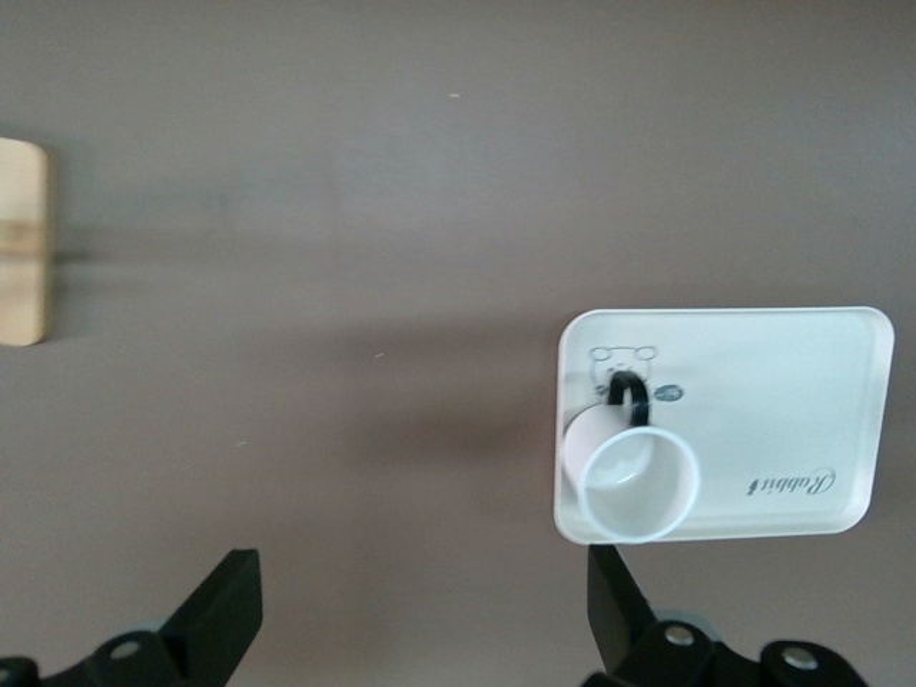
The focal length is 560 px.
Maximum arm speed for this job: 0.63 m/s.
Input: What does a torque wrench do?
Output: It tightens a fastener to a chosen torque.
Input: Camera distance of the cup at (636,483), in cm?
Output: Depth: 50.5 cm.
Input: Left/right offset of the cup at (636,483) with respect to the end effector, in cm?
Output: Estimate: 16.8 cm right.
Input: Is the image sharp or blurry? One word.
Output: Blurry
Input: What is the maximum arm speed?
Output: The maximum arm speed is 0.63 m/s.
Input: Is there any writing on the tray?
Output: Yes, there is writing on it.
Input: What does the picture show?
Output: A white mug with a black handle sits on a white tray on a plain grey-brown surface, with black gripper fingers at the bottom edge and part of a light wooden object at the left.
